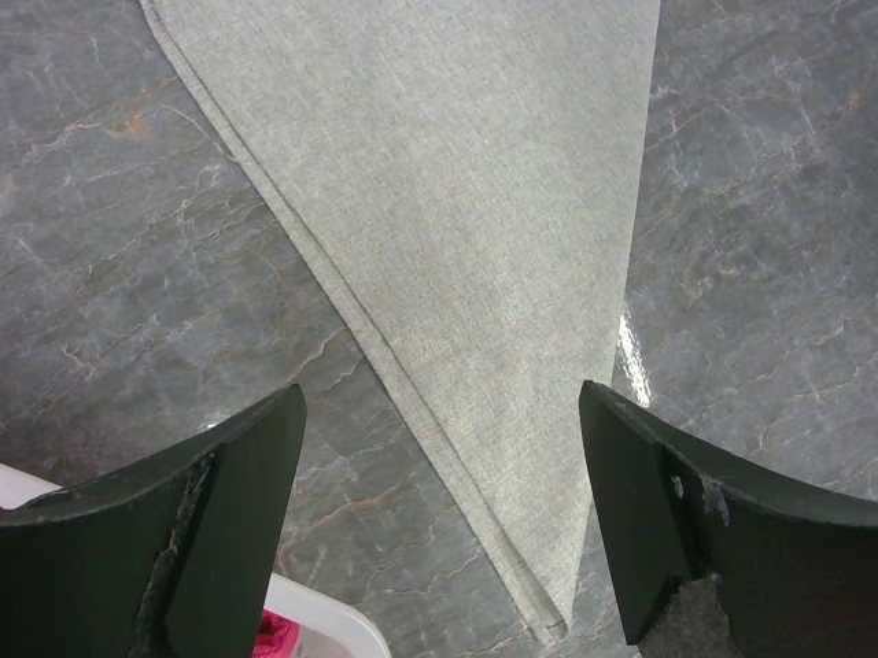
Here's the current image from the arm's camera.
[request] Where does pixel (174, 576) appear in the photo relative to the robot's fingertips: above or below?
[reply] In the photo, pixel (174, 576) is below the robot's fingertips.
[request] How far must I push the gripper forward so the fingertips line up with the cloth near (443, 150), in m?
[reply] I'd say 0.25 m.
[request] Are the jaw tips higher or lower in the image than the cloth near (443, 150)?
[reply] In the image, the jaw tips appear lower than the cloth near (443, 150).
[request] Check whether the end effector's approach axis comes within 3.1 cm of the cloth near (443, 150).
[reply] no
